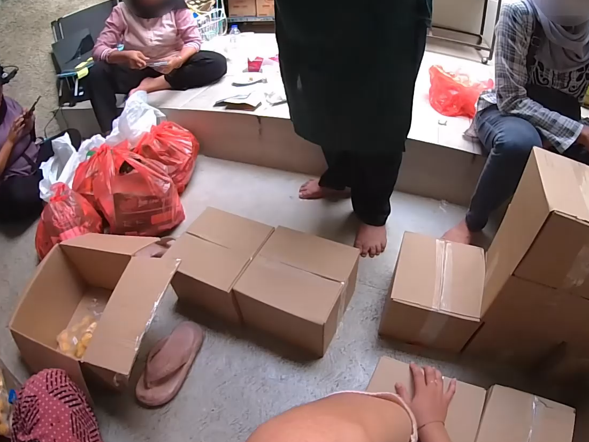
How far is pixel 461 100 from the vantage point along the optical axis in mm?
1167

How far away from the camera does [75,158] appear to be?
3.973ft

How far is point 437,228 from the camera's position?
42.50 inches

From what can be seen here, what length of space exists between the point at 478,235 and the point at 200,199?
106.5 centimetres

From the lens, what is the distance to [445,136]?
1.08 m

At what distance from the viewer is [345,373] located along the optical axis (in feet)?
2.41

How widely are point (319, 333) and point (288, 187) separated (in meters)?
0.73

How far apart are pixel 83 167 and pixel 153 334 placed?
0.74m

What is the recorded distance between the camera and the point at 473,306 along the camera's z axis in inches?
25.64

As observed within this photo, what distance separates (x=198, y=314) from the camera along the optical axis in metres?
0.87

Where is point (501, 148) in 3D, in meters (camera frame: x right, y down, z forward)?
(0.522, -0.188, 0.702)

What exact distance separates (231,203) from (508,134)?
97.5 cm

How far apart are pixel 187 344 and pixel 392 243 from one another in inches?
27.36

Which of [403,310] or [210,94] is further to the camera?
[210,94]

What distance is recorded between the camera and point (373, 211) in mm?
1027

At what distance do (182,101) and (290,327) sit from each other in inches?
46.54

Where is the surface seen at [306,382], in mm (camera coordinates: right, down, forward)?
(22, 387, 726)

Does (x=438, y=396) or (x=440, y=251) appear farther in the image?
(x=440, y=251)

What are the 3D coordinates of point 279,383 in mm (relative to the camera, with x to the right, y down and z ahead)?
(-44, 392, 731)

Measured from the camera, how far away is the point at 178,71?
60.55 inches

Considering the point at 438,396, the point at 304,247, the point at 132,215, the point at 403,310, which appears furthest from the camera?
the point at 132,215

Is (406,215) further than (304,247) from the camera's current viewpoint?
Yes

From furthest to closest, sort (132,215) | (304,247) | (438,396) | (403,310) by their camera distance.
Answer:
(132,215)
(304,247)
(403,310)
(438,396)
